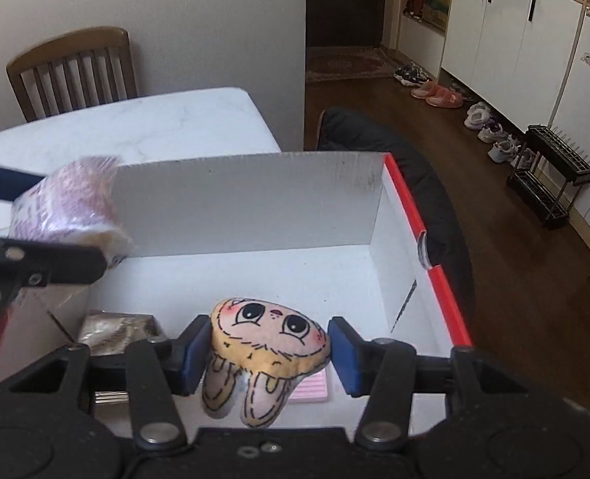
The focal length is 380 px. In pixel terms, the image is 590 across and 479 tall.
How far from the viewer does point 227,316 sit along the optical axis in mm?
141

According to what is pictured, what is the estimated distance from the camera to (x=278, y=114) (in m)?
1.41

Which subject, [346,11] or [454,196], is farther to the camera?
[346,11]

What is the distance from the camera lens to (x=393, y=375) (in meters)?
0.08

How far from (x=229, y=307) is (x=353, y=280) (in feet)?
0.68

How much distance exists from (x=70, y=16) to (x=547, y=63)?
2008mm

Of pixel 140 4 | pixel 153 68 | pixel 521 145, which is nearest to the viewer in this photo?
pixel 140 4

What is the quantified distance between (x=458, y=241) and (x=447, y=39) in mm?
2338

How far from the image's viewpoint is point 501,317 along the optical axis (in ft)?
3.78

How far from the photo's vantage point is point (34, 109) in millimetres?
1039

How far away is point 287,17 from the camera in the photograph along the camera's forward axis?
1.13 m

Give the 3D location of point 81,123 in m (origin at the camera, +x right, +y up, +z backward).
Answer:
(-0.361, 0.198, -0.545)

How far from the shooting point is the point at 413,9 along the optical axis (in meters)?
2.34

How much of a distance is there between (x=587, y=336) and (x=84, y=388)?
5.151ft

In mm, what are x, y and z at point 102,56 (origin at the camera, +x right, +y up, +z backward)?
(-637, 615, -1032)

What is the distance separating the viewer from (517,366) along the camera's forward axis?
40.00 inches

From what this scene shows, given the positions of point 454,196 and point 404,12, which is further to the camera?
point 404,12

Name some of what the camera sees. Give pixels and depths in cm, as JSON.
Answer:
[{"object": "small bunny plush toy", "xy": [265, 346], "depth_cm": 12.9}, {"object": "wooden chair", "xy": [74, 68], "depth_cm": 103.1}]
